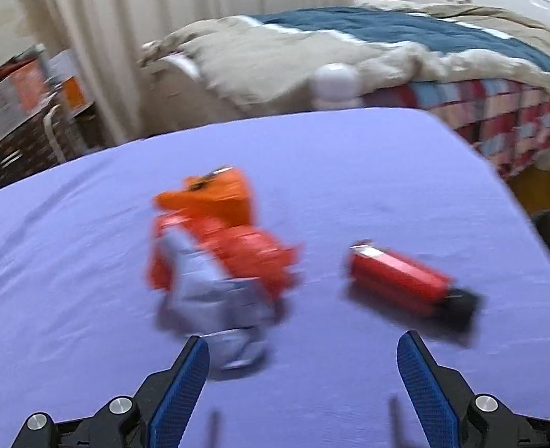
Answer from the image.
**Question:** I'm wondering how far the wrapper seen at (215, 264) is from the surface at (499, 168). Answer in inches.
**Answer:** 37.9 in

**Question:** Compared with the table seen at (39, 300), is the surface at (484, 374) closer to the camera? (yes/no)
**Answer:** yes

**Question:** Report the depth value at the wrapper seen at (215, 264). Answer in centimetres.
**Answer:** 14.5 cm

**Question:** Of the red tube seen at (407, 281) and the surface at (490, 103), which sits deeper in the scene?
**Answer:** the surface at (490, 103)

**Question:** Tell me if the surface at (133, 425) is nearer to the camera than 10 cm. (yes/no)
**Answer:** yes

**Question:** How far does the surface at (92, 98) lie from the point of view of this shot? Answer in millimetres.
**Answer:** 1497 mm

